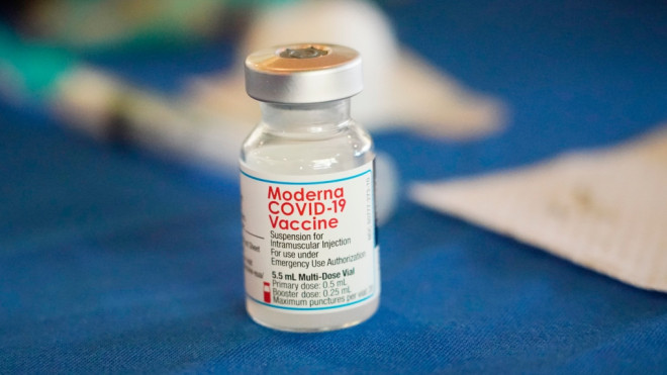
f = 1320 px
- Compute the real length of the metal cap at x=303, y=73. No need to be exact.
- 2 centimetres
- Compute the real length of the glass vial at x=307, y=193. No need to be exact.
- 5 centimetres
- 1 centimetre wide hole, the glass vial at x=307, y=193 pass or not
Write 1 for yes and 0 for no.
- 0
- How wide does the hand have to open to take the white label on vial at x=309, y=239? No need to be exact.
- 3 centimetres
